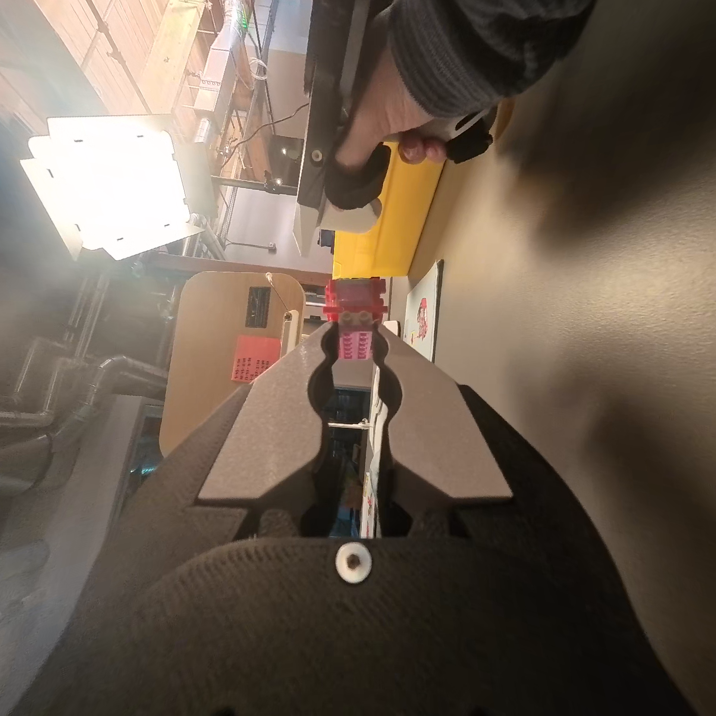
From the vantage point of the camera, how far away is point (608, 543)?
0.089 meters

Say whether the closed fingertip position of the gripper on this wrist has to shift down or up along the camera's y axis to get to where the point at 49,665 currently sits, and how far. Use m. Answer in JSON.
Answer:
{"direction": "down", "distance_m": 0.059}

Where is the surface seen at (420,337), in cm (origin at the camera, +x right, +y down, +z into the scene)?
(6.5, -2.2, 31.3)

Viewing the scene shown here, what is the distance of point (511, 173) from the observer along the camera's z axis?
0.168 meters

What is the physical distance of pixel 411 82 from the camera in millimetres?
134

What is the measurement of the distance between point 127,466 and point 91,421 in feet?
1.625

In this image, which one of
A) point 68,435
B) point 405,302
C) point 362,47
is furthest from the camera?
point 68,435

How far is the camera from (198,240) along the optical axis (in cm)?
351.0

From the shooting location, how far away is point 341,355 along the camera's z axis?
15.4cm

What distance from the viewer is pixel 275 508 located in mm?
63

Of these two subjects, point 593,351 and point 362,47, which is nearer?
point 593,351

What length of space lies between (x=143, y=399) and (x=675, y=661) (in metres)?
3.277

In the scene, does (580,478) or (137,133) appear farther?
(137,133)

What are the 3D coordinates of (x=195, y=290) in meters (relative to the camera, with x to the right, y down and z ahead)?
(-0.290, -0.120, 0.536)

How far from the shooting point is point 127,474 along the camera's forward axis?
255.3 cm

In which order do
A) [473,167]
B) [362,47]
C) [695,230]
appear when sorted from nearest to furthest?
[695,230], [362,47], [473,167]

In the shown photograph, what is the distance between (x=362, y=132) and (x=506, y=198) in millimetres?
88

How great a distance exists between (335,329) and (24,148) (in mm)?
3230

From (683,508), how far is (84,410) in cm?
325.0

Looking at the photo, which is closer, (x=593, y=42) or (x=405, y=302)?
(x=593, y=42)

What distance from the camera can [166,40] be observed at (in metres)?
3.719

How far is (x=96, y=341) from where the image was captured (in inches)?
108.58

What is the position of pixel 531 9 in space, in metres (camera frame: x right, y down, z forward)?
(0.061, -0.123, 0.105)

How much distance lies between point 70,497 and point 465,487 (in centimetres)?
348.8

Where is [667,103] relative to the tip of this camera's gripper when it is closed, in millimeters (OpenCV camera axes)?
(89, -58, -65)

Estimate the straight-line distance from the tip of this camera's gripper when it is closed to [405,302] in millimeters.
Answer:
279

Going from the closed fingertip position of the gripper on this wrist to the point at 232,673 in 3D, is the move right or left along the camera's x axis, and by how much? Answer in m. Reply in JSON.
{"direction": "left", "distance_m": 0.017}
